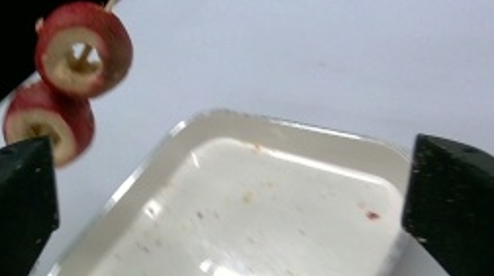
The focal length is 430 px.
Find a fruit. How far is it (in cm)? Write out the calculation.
Position in the image: (46, 112)
Edge pixels: (8, 105), (91, 140)
Span in pixels = √((91 − 8)² + (140 − 105)²) = 90 px
True span ≈ 3.1 cm
Distance from the camera = focal length × true span ÷ span in pixels = 430 × 3.1 ÷ 90 = 14.8 cm
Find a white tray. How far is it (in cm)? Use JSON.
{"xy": [230, 261], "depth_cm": 19.9}
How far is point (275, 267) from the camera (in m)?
0.186
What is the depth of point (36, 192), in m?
0.088
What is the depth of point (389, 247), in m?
0.168
